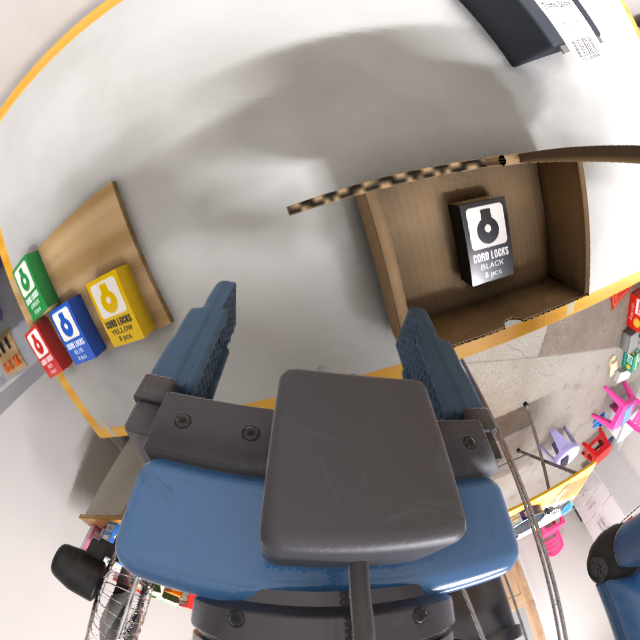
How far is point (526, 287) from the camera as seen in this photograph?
0.264 meters

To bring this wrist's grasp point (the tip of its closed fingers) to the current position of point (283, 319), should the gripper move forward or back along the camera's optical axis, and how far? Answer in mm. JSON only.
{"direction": "forward", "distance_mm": 130}

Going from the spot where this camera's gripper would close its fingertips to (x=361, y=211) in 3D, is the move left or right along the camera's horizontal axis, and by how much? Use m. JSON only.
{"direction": "right", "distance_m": 0.034}

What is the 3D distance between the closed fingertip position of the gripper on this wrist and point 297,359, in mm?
158

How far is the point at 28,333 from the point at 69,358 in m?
0.079

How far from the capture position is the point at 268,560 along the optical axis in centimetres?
3.6

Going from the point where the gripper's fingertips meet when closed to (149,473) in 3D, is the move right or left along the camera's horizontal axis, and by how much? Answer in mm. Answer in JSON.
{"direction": "left", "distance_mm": 38}

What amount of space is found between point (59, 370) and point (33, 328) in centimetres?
7.1

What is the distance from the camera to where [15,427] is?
2.390 feet

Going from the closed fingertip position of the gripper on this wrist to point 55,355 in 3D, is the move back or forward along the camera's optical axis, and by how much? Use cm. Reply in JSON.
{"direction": "forward", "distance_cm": 11.7}

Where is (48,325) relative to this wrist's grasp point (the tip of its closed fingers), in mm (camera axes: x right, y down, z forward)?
(-382, 10, 116)

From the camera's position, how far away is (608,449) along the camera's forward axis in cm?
137.9

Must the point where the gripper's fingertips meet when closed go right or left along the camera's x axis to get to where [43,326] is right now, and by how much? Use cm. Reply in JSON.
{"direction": "left", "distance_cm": 38.3}

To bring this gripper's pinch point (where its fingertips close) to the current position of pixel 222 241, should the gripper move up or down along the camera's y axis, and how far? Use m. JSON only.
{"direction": "up", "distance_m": 0.072}

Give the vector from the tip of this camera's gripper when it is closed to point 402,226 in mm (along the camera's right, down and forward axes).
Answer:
(75, -84, 89)

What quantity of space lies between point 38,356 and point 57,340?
0.049m

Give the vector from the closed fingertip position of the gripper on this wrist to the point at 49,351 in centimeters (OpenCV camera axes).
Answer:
(-37.4, 4.6, 11.0)

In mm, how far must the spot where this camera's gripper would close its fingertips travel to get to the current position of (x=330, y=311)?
127

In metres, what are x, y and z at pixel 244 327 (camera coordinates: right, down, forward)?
(-0.079, 0.008, 0.291)

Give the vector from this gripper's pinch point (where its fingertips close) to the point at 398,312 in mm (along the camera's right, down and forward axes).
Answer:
(60, -3, 56)
